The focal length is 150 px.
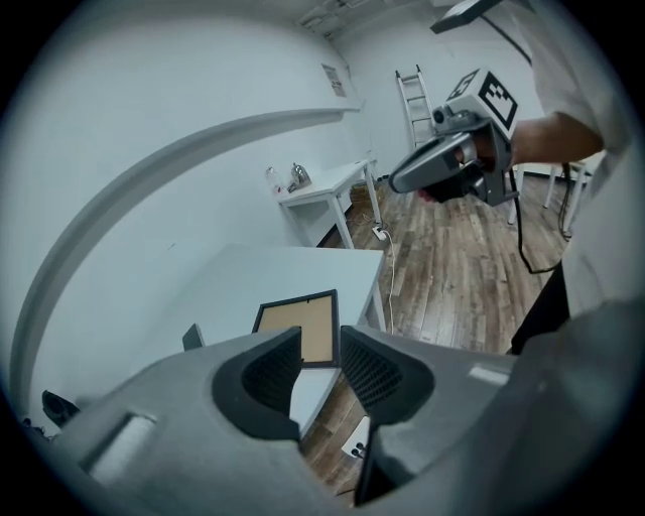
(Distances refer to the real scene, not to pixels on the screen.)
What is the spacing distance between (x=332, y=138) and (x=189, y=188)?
5.956 ft

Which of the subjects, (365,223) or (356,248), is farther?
(365,223)

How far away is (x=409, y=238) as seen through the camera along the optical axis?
137.5cm

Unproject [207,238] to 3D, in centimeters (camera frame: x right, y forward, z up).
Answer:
(-77.0, 86.9, 11.1)

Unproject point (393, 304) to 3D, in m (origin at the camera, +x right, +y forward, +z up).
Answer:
(0.491, 0.976, -0.348)

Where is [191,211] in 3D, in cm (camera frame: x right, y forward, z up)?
(-83.0, 77.1, 27.8)

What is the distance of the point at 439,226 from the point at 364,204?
3.645 feet

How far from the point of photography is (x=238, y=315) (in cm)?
37.6

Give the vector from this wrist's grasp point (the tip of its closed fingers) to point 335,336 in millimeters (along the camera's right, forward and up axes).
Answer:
(13, 136, -88)

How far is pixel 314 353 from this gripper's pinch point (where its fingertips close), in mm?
173

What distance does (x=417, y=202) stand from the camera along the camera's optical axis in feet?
5.89

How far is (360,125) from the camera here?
2168 mm

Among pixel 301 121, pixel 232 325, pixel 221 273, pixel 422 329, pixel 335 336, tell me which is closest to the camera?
pixel 335 336

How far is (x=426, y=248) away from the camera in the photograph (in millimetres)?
1199

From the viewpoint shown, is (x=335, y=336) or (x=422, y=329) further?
(x=422, y=329)

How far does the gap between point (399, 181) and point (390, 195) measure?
247.4cm

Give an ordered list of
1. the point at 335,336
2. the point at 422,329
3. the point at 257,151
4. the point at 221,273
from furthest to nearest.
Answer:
the point at 257,151, the point at 422,329, the point at 221,273, the point at 335,336

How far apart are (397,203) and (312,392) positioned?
2.27 meters

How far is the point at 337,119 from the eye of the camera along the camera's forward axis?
1798mm

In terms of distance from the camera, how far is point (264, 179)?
1.15m

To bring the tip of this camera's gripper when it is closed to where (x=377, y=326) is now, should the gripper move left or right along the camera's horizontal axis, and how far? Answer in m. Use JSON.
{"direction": "right", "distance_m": 0.200}

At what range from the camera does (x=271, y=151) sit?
115.0 cm

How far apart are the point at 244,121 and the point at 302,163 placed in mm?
706

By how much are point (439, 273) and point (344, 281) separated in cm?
105.1

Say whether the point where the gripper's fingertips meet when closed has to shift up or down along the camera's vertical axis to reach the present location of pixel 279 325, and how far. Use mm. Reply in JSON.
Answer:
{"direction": "down", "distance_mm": 97}

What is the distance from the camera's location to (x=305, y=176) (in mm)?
1288

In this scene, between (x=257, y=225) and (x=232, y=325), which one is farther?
(x=257, y=225)
